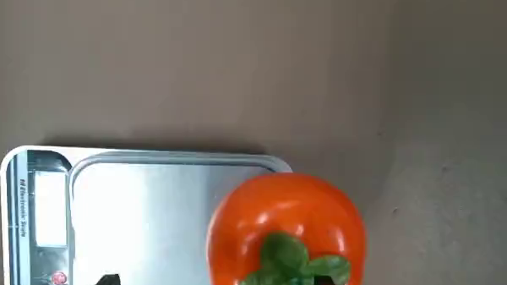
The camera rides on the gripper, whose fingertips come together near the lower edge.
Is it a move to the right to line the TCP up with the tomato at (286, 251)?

yes

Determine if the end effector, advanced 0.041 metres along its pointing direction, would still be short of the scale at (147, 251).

yes

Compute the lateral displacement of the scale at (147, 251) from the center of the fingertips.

left by 53 millimetres

